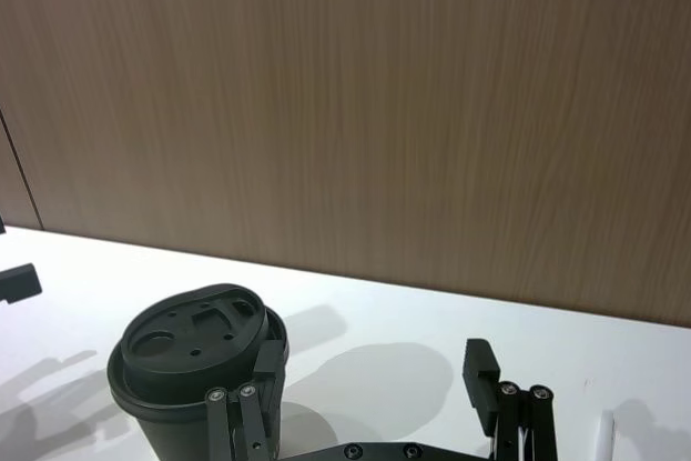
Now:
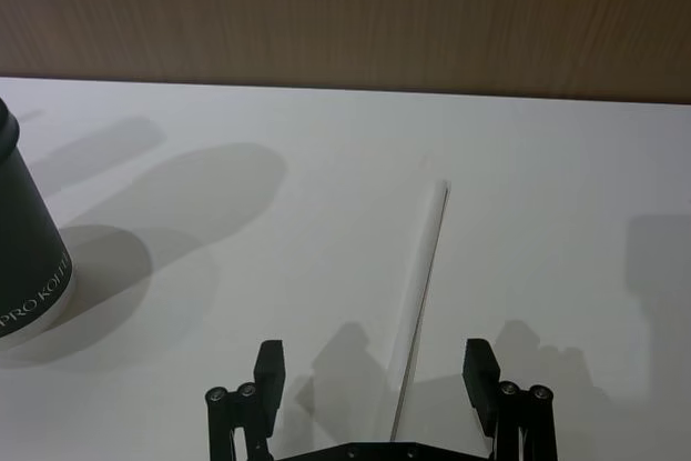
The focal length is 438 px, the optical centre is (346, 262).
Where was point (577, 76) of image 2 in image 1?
out of view
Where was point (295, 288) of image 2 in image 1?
out of view
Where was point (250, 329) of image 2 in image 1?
out of view
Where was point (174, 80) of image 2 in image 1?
[353, 275]
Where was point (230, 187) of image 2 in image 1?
[403, 384]
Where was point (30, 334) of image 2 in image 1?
out of view
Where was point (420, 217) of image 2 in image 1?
[589, 446]
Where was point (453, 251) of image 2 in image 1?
out of view
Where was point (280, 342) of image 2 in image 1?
out of view
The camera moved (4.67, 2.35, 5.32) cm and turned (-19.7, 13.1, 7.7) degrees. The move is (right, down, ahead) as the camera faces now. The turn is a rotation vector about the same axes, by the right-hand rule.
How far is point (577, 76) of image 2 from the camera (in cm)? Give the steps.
In image 1: out of view, so can't triangulate
Estimated depth ≈ 36.3 cm
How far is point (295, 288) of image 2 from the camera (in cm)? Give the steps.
In image 1: out of view, so can't triangulate
Estimated depth ≈ 23.1 cm
